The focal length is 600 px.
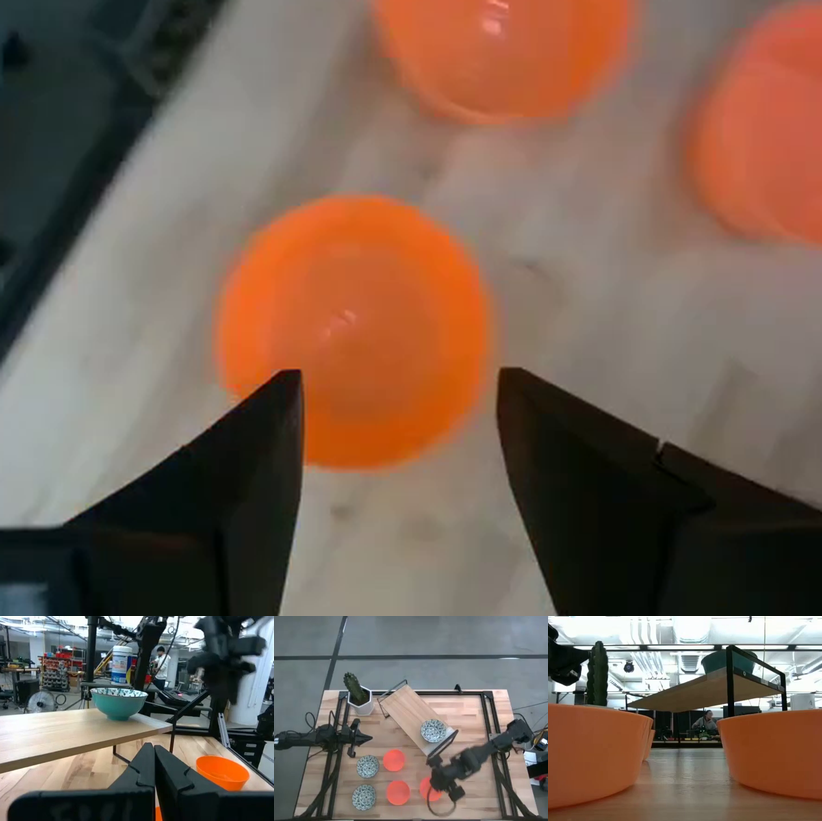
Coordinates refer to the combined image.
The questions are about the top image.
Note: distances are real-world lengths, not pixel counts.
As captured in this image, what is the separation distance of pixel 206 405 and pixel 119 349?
0.052 m

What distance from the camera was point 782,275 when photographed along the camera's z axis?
1.076 ft

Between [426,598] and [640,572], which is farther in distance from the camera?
[426,598]

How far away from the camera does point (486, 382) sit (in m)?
0.308

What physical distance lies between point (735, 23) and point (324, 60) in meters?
0.219

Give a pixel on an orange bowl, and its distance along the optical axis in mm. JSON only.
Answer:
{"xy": [353, 331], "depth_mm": 301}

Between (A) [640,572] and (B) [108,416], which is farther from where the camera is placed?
(B) [108,416]

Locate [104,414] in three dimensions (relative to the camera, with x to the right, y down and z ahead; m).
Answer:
(-0.152, 0.053, 0.287)

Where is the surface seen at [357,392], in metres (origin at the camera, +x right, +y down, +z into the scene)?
(-0.027, 0.042, 0.299)

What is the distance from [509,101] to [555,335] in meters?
0.121

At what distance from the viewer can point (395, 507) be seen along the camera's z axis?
0.984 feet

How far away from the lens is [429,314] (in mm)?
305

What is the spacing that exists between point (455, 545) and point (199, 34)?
0.950 feet

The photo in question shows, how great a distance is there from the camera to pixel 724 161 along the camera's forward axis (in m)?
0.301

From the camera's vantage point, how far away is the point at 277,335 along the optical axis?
0.296 m

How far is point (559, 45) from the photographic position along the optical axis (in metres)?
0.312

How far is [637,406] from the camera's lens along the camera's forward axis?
0.316 meters
